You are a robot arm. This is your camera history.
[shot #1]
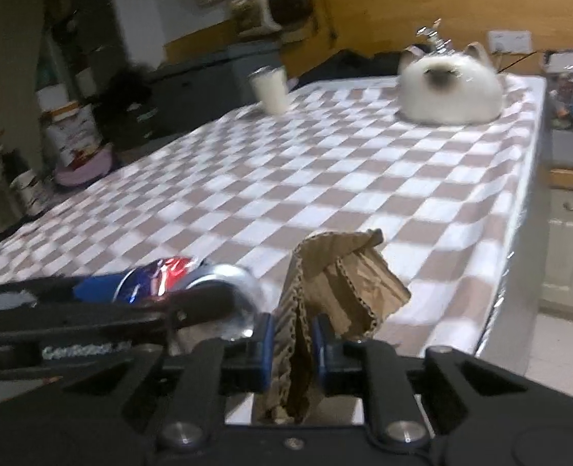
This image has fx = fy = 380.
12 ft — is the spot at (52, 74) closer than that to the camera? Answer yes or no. Yes
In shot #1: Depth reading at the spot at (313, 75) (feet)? 4 ft
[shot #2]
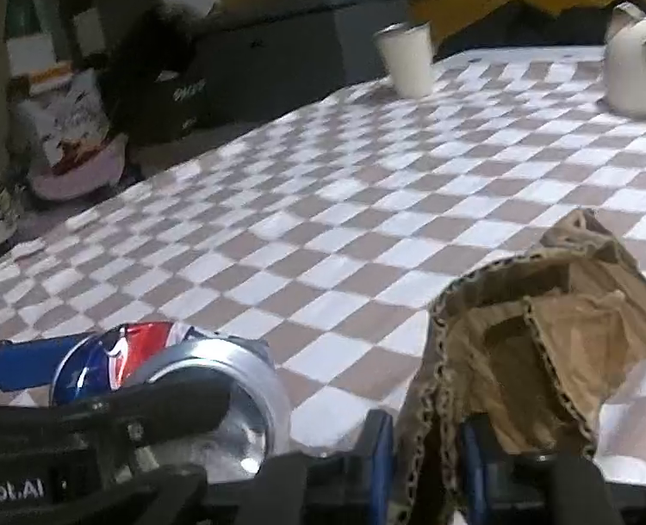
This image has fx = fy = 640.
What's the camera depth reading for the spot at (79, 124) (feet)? 8 ft
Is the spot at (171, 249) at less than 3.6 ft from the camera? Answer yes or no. Yes
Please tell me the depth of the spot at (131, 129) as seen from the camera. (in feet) 8 ft
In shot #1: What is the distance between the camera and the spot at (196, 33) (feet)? 7 ft
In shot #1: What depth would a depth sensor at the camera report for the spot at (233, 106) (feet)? 5 ft
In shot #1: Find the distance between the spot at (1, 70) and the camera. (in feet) 6 ft
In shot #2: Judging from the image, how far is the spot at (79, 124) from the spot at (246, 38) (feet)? 3 ft
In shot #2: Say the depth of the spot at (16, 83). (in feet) 8 ft
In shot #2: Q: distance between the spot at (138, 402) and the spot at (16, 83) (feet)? 9 ft
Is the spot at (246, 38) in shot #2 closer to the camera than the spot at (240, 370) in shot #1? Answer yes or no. No
